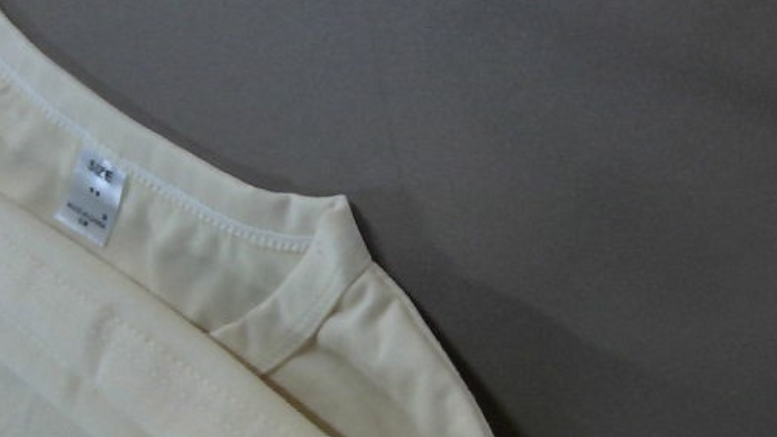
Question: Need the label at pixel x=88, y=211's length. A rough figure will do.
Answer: Approximately 29 mm.

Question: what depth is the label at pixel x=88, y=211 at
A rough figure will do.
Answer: Roughly 250 mm.

